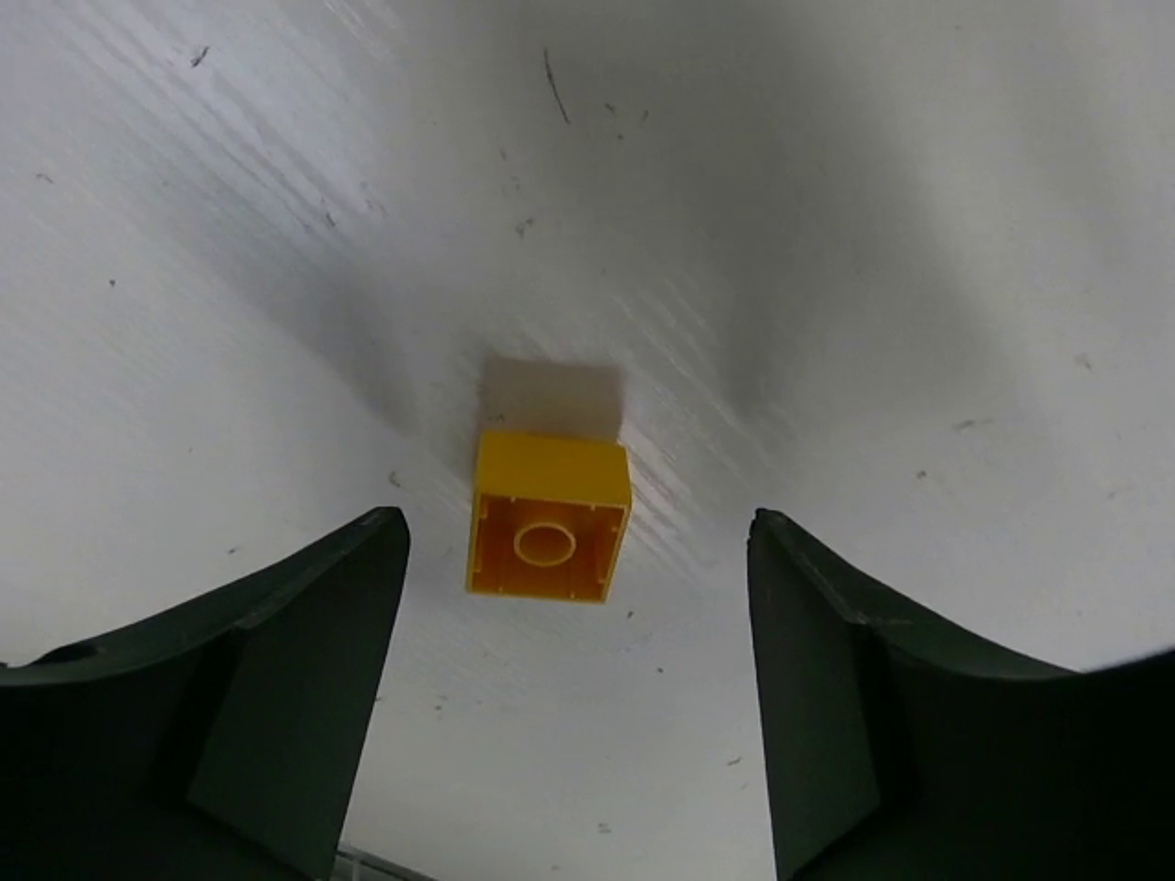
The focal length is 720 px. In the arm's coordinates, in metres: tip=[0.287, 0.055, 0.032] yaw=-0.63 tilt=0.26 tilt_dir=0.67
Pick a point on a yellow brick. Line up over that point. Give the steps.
Yellow brick: at (548, 516)
Going straight down, the gripper lands at: (558, 527)
Offset right in the picture ≈ -0.002 m
Offset up in the picture ≈ 0.002 m
Picture right, in the arm's axes = (cos(yaw), sin(yaw)) = (cos(-0.63), sin(-0.63)) = (0.808, -0.589)
Picture up, in the arm's axes = (-sin(yaw), cos(yaw)) = (0.589, 0.808)
Move = offset right × picture right + offset up × picture up = -0.002 × (0.808, -0.589) + 0.002 × (0.589, 0.808) = (0.000, 0.003) m
Target = tip + move = (0.287, 0.055) + (0.000, 0.003) = (0.287, 0.058) m
Distance to move = √(0.000² + 0.003²) = 0.003 m
Lined up to begin with (within 0.02 m)? 0.003 < 0.02, so yes
